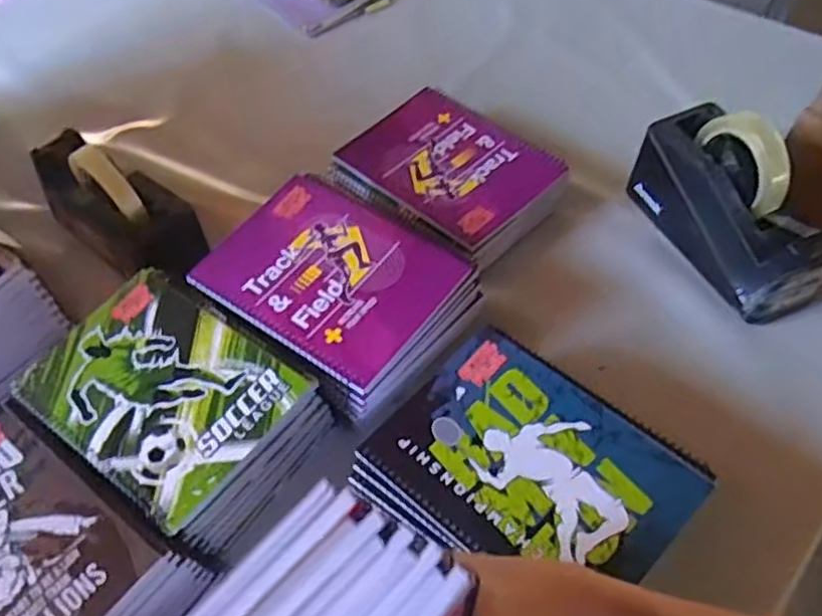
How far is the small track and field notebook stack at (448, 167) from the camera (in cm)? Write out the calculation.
Endpoints: (368, 127), (535, 226)
Actual span ≈ 20.3 cm
Apparent span = √((535 - 368)² + (226 - 127)²) = 194 px
Focal length ≈ 660 px
Distance = focal length · actual span / apparent span = 660 · 20.3 / 194 = 69.1 cm
